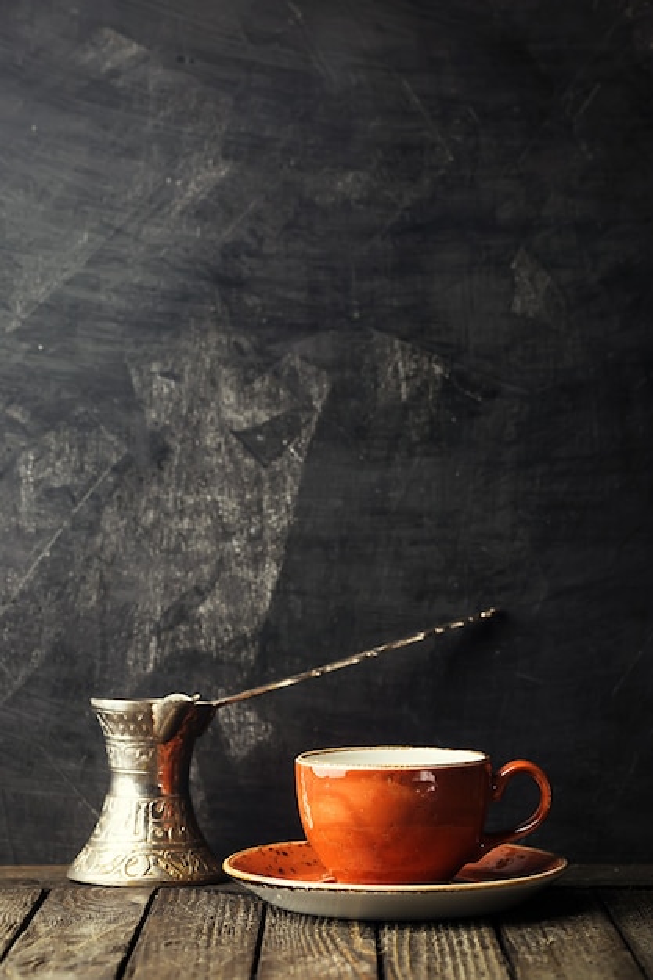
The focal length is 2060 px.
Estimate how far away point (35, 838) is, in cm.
106.3
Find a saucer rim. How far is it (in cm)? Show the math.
Position in the image: (395, 889)
Opposite edges: (223, 868), (561, 874)
Size in the image = sqrt((561 - 223)^2 + (874 - 868)^2) = 338 px
Actual size ≈ 15.2 cm
Distance = focal length * actual size / size in the image = 2060 * 15.2 / 338 = 92.6 cm
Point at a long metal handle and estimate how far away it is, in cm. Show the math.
Position in the image: (356, 658)
Opposite edges: (215, 705), (497, 611)
Size in the image = sqrt((497 - 215)^2 + (705 - 611)^2) = 297 px
Actual size ≈ 14.9 cm
Distance = focal length * actual size / size in the image = 2060 * 14.9 / 297 = 103.3 cm
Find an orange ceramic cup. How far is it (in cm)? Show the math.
Position in the image: (404, 811)
Opposite edges: (301, 814), (548, 805)
Size in the image = sqrt((548 - 301)^2 + (814 - 805)^2) = 247 px
Actual size ≈ 11.2 cm
Distance = focal length * actual size / size in the image = 2060 * 11.2 / 247 = 93.4 cm
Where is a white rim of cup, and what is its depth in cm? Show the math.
Position in the image: (390, 756)
Opposite edges: (295, 760), (487, 756)
Size in the image = sqrt((487 - 295)^2 + (760 - 756)^2) = 192 px
Actual size ≈ 9.3 cm
Distance = focal length * actual size / size in the image = 2060 * 9.3 / 192 = 99.8 cm
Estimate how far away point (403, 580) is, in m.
1.071
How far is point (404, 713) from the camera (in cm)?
106.5
